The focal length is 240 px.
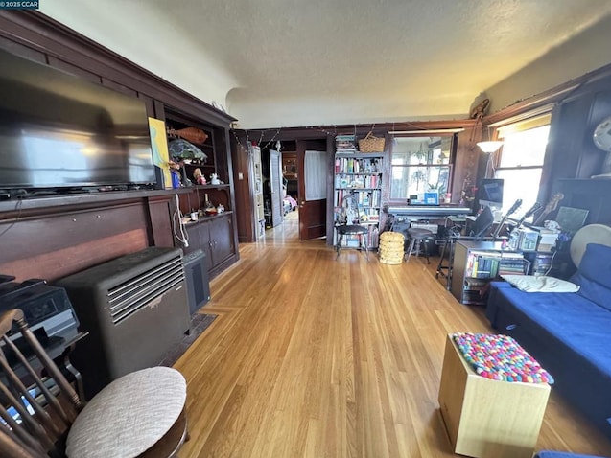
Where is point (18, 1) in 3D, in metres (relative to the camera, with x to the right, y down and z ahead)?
(-1.51, -1.20, 1.26)

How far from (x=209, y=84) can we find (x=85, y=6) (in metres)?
1.67

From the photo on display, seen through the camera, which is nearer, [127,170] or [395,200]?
[127,170]

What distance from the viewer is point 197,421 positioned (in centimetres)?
139

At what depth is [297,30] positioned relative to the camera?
2.31 m

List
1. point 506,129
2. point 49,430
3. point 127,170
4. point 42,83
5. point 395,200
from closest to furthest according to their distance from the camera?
point 49,430
point 42,83
point 127,170
point 506,129
point 395,200

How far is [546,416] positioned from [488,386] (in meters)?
0.75

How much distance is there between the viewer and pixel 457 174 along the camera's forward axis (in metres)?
4.32

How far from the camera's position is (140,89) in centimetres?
213

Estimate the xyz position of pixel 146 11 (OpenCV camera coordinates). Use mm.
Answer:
(-1346, -1835, 2020)

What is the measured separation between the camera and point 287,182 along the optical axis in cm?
956

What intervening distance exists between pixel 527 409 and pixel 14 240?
2.75m

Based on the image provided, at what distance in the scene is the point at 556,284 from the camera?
2075mm

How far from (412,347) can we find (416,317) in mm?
476

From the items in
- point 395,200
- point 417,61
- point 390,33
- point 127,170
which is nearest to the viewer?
point 127,170

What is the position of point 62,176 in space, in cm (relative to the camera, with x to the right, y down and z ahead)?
(-145, -31, 143)

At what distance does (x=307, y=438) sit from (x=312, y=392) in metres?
0.28

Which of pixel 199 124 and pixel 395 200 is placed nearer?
pixel 199 124

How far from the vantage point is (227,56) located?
279 cm

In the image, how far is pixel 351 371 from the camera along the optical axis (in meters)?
1.73

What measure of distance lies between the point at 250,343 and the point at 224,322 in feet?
1.50

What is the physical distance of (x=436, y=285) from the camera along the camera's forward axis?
308cm

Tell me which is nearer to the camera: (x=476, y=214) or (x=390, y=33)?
(x=390, y=33)
